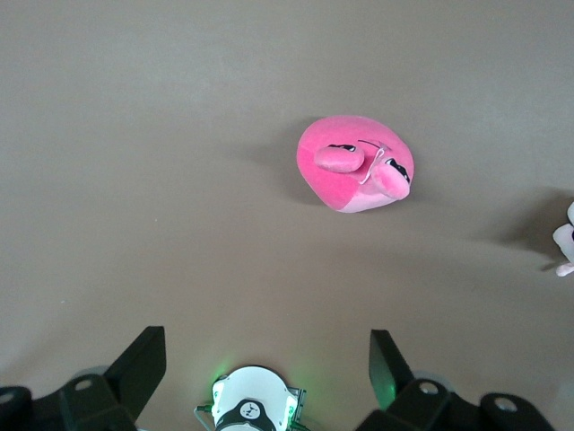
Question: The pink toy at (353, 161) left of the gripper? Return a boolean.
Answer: false

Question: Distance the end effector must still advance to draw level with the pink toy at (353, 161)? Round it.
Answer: 11 in from the fingertips.

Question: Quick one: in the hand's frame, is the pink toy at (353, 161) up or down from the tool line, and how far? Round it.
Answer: Shift 4 in up.

